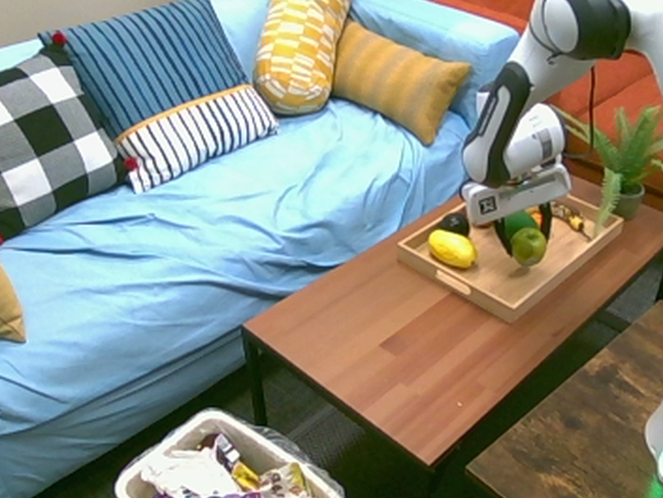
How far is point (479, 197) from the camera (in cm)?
137.6
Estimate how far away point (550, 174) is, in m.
1.379
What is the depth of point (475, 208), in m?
1.386
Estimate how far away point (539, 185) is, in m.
1.390
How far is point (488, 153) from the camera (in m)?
1.184
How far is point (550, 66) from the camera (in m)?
1.043
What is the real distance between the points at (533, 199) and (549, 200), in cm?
3.1
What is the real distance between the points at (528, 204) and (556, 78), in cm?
38.5
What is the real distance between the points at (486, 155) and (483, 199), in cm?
20.4
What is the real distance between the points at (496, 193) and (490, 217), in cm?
5.0
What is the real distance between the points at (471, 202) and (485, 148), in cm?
20.9
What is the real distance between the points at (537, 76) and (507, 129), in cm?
10.0
